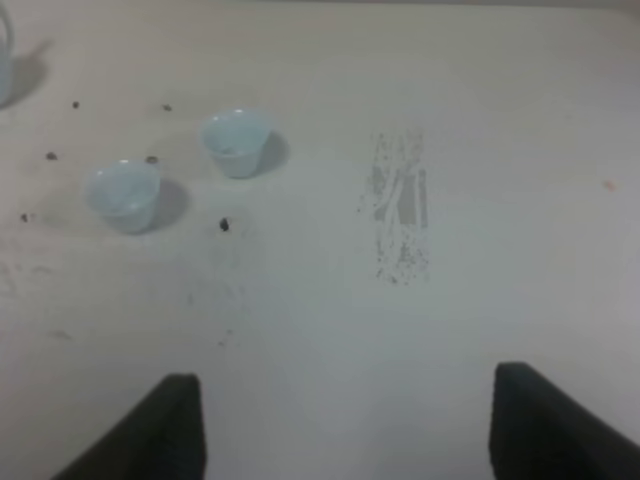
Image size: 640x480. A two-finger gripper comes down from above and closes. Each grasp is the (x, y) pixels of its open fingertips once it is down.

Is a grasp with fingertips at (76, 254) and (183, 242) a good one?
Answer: No

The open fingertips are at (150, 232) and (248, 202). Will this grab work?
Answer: No

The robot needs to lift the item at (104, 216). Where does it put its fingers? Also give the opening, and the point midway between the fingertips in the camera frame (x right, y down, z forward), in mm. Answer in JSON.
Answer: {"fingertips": [[77, 227], [179, 196]], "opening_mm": 79, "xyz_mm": [-150, -23, 476]}

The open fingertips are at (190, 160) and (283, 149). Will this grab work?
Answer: Yes

